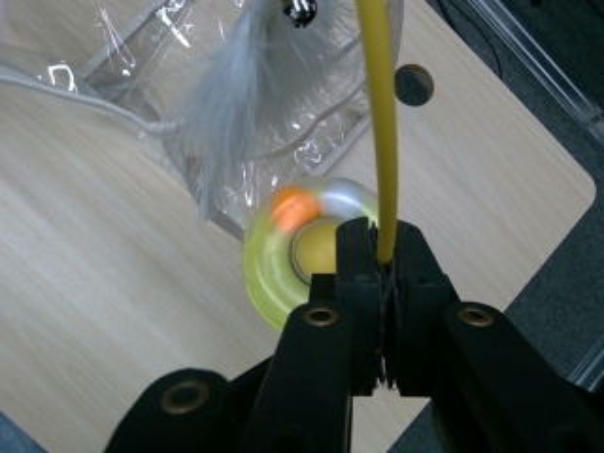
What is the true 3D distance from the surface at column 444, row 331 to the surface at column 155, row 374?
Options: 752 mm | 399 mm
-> 399 mm
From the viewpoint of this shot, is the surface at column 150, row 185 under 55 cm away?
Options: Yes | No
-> Yes
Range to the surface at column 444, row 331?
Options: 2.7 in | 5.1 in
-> 2.7 in
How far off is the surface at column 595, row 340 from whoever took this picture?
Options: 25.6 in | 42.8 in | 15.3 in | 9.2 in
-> 42.8 in
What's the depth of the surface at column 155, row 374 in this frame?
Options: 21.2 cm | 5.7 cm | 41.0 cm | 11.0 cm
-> 41.0 cm
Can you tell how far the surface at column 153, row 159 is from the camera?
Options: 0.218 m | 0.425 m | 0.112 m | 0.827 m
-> 0.425 m
